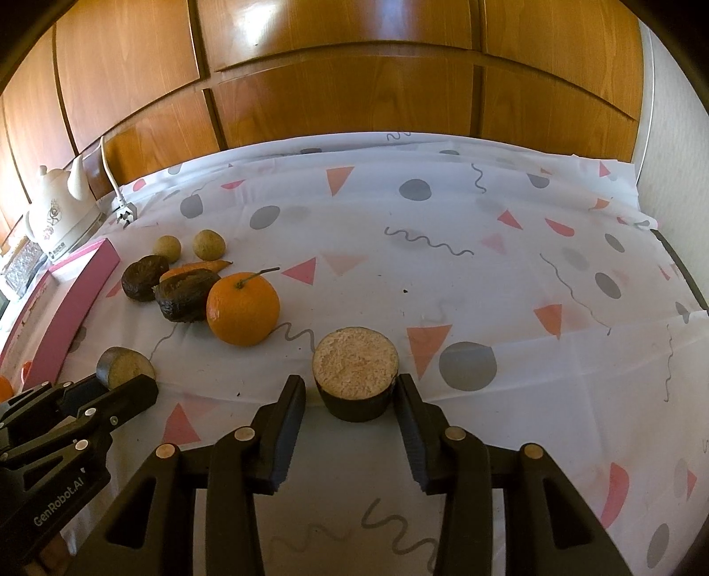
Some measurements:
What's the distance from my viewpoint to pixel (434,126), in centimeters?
31.4 cm
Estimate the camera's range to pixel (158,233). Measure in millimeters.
237 mm
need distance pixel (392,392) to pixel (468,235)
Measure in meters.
0.144 m
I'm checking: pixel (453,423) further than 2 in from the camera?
Yes
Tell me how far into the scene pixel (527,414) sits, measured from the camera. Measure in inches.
4.0 in
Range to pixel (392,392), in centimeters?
11.1 cm
